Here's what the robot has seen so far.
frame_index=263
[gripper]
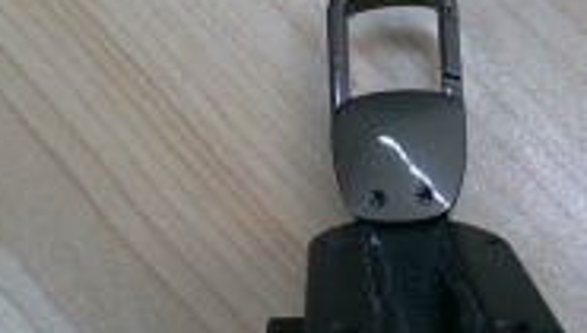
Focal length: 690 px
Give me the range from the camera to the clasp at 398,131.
9.3 cm
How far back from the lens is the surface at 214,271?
12.3 cm
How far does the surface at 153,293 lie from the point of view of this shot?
12.3 cm
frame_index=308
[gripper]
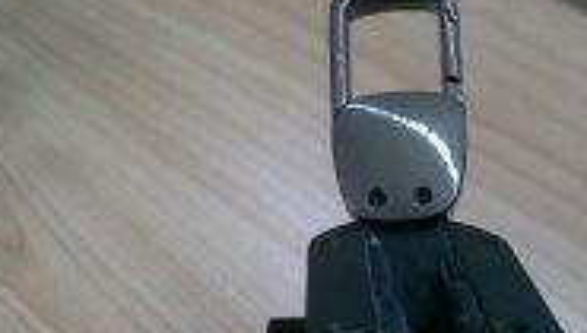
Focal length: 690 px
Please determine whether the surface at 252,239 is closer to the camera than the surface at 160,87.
yes
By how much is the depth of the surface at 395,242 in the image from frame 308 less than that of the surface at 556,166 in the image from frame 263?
2.4 cm
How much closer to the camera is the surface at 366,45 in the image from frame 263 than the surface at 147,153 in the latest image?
12.3 cm
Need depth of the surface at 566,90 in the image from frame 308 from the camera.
23.0 cm
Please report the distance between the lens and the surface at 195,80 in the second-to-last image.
13.0 cm
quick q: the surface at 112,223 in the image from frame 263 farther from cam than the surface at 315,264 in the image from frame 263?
yes
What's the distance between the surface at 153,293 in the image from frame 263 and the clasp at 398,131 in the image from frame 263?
5.6 cm
